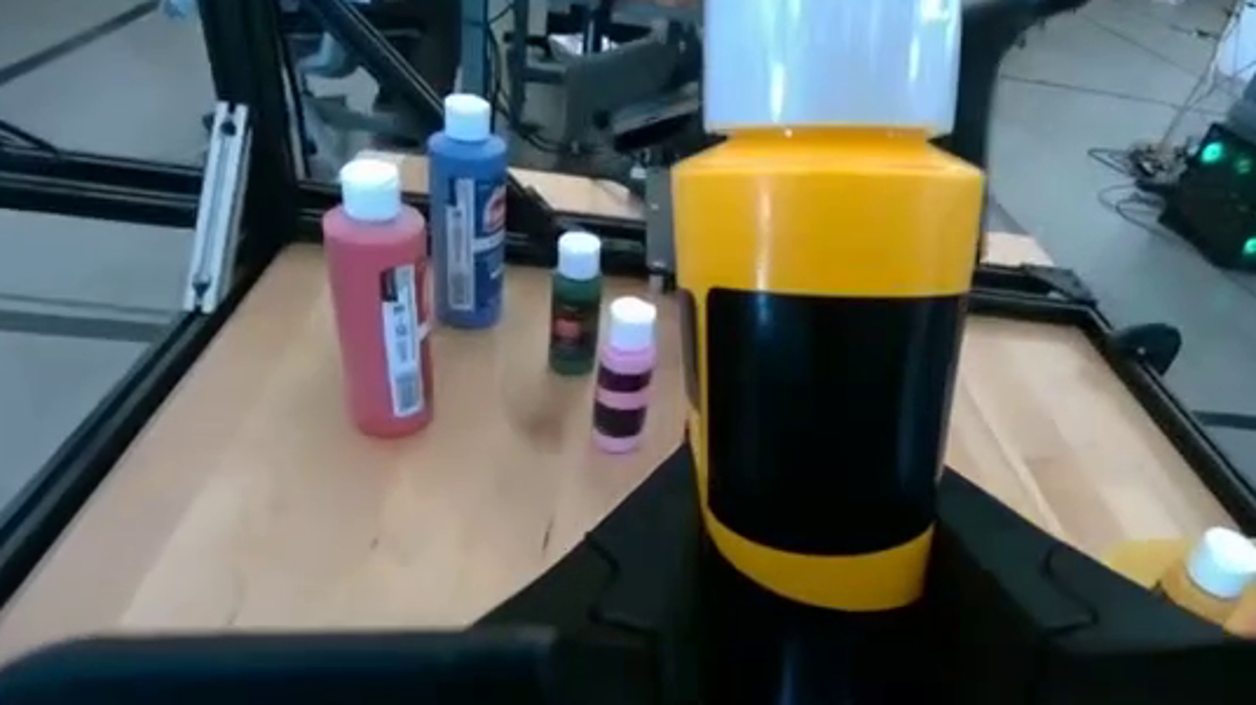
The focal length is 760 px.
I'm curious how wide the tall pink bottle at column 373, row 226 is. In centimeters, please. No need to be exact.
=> 5 cm.
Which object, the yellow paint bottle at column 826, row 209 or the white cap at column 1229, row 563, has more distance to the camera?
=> The white cap.
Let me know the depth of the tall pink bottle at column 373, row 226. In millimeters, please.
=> 389 mm.
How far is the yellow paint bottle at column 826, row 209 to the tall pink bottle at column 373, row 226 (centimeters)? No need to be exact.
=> 38 cm.
